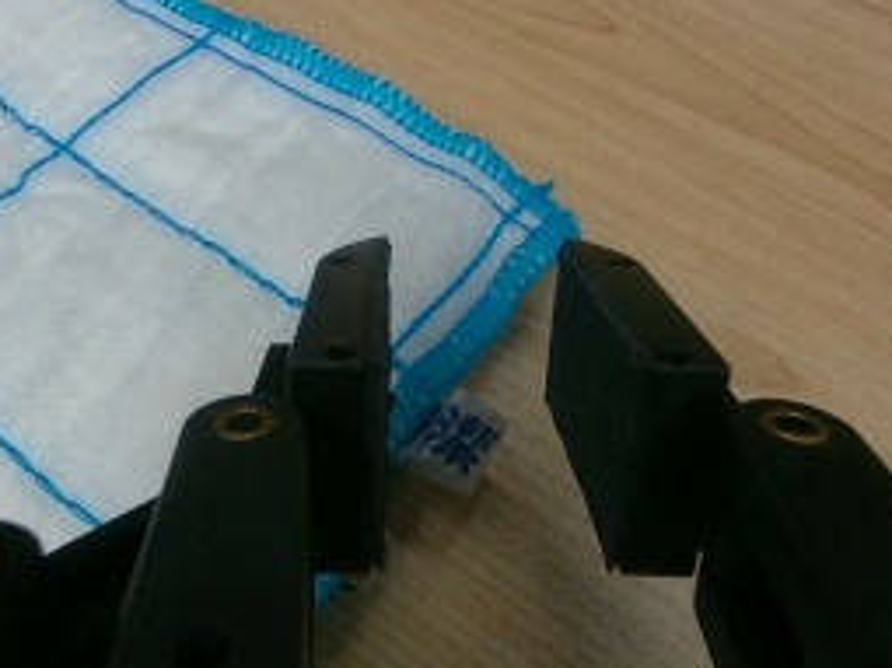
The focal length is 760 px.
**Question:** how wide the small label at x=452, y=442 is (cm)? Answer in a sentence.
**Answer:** The breadth of the small label at x=452, y=442 is about 1.2 cm.

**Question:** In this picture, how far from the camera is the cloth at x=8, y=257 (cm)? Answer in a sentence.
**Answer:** The camera is separated from the cloth at x=8, y=257 by 14.2 cm.

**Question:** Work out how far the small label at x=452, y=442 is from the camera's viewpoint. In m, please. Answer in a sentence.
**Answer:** In this image, the depth of the small label at x=452, y=442 is roughly 0.125 m.

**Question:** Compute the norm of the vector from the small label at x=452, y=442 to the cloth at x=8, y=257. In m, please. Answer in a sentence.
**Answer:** The cloth at x=8, y=257 lies at a distance from the small label at x=452, y=442 of about 0.089 m.

